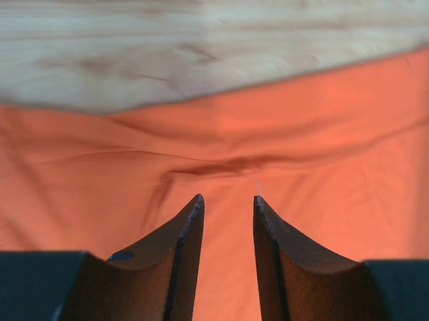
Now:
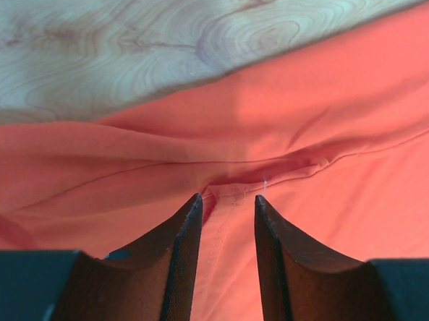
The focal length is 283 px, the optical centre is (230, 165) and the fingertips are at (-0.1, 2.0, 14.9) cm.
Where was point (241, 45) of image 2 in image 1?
[198, 82]
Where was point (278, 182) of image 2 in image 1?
[219, 178]
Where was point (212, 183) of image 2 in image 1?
[171, 170]
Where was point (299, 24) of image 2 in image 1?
[239, 75]
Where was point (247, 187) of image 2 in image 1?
[196, 178]
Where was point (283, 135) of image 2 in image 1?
[223, 145]
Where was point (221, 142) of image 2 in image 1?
[180, 143]
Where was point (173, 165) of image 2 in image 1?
[144, 154]
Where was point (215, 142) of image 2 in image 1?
[175, 142]
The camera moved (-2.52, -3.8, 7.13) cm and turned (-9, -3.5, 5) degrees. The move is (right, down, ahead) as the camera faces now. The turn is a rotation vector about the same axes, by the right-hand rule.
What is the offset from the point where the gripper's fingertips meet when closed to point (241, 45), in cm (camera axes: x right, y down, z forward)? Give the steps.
Match in image 1: (198, 82)
Lens distortion: small
Without the rotation = (198, 82) rotated by (9, 3.5, -5) degrees = (205, 34)
Disparity in x = 205 − 241 = -36 px
Pixels from centre = 205 − 230 = -25 px
Depth = (focal length × move right − pixels from centre × move ahead) / disparity = (283 × (-2.52) − (-25) × 7.13) / (-36) = (-713.16 − (-178.25)) / (-36) = -534.91 / (-36) = 14.9 cm
Right of the camera = (x − centre x) × depth / focal length = (241 − 230) × 14.9 / 283 = 0.6 cm
Down from the camera = (y − centre y) × depth / focal length = (45 − 165) × 14.9 / 283 = -6.3 cm
From the fingertips = (right, down, depth) − fingertips = (0.6, -6.3, 14.9) − (-0.1, 2.0, 14.9) = (0.7, -8.3, 0.0) cm
Between the fingers? no
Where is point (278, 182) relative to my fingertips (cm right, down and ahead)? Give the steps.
Match in image 1: (219, 178)
Lens distortion: small
Without the rotation = (219, 178) rotated by (9, 3.5, -5) degrees = (236, 134)
Disparity in y = 134 − 182 = -48 px
Pixels from centre = 134 − 165 = -31 px
Depth = (focal length × move down − pixels from centre × move ahead) / disparity = (283 × (-3.8) − (-31) × 7.13) / (-48) = (-1075.4 − (-221.03)) / (-48) = -854.37 / (-48) = 17.8 cm
Right of the camera = (x − centre x) × depth / focal length = (278 − 230) × 17.8 / 283 = 3.0 cm
Down from the camera = (y − centre y) × depth / focal length = (182 − 165) × 17.8 / 283 = 1.1 cm
From the fingertips = (right, down, depth) − fingertips = (3.0, 1.1, 17.8) − (-0.1, 2.0, 14.9) = (3.1, -0.9, 2.9) cm
Between the fingers? no
